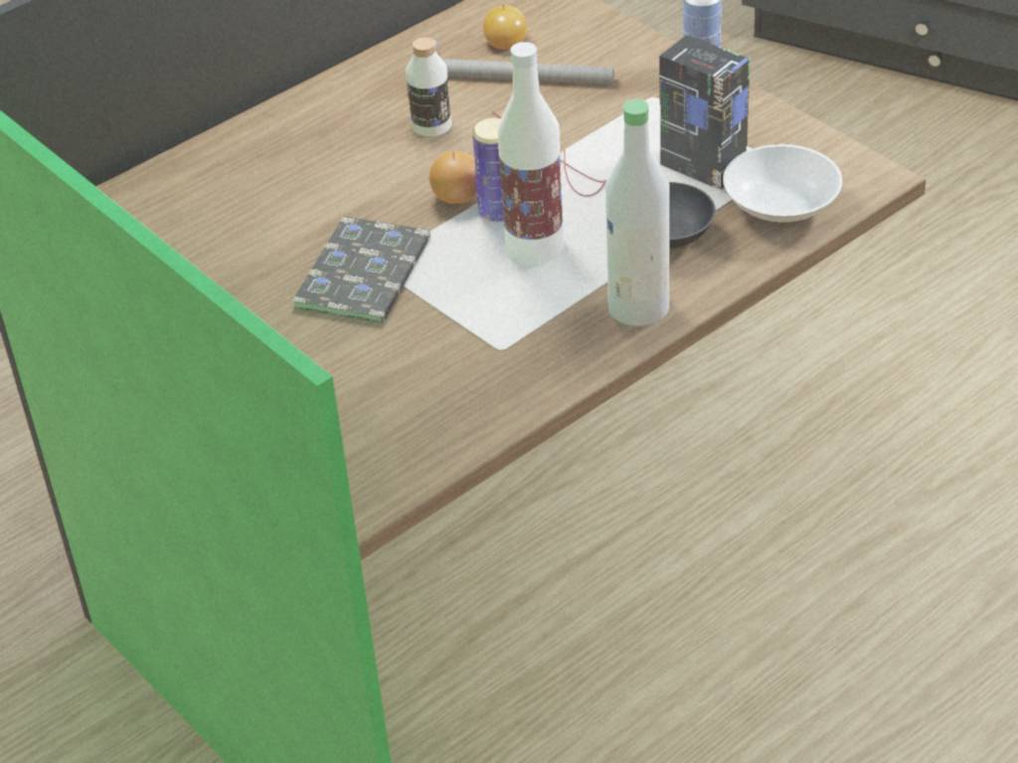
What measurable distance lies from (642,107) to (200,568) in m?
0.857

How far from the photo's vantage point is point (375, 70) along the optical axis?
2.948 meters

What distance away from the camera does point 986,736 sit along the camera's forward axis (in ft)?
9.764

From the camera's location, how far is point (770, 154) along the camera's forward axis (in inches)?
106.09

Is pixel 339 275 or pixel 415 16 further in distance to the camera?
pixel 415 16

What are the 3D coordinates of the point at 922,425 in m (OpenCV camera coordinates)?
(0.708, 0.076, 3.464)

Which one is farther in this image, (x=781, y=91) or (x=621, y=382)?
(x=781, y=91)

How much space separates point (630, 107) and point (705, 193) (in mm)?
328

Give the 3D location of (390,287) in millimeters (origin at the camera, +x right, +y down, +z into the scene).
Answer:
(-150, -119, 2558)

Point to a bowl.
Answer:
[782, 182]

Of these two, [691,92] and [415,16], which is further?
[415,16]

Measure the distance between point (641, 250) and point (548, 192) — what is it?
0.173 metres

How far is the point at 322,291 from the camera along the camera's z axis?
8.398ft

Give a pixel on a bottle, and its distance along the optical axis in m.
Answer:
(427, 89), 2.766 m

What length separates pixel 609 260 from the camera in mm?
2458

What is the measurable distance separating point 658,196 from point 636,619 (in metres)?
0.996

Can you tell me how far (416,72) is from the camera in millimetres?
2757

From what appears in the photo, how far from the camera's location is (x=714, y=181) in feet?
8.811

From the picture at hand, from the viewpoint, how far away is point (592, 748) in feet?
9.837
